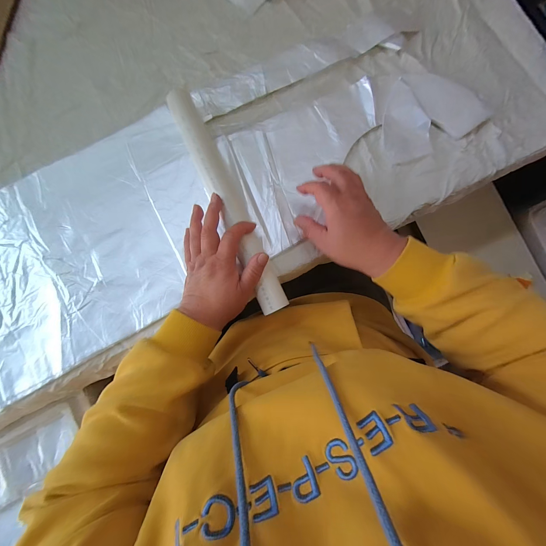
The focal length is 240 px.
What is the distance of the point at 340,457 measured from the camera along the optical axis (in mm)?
175

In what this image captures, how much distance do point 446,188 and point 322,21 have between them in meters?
0.349

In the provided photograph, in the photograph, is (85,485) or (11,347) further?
(11,347)

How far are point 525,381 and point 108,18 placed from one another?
2.502ft

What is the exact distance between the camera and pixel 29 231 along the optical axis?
0.376 meters

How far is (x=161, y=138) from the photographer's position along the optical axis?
38.5 centimetres

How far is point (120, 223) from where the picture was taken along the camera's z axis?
379 mm

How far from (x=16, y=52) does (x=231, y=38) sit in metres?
0.368

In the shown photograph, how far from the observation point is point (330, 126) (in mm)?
381

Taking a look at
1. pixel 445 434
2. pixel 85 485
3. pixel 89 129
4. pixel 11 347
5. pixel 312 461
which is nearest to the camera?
pixel 445 434

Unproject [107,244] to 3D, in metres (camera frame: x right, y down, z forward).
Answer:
(-0.258, -0.044, 0.377)

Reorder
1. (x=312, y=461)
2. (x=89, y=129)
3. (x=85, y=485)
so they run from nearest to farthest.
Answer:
(x=312, y=461), (x=85, y=485), (x=89, y=129)

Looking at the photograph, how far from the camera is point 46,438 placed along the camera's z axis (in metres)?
0.424

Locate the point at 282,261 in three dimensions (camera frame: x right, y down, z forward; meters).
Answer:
(0.015, -0.017, 0.366)

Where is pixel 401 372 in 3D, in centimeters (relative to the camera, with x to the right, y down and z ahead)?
(11.6, 9.0, 22.0)

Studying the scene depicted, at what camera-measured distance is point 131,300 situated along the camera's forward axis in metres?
0.364

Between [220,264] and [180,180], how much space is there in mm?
174

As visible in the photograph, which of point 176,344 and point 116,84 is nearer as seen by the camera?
point 176,344

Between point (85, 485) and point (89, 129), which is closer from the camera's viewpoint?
point (85, 485)

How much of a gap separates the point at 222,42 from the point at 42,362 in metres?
0.581

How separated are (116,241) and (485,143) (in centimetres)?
58.7

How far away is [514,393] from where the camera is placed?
201 millimetres

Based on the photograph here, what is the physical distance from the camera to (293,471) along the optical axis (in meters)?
0.178
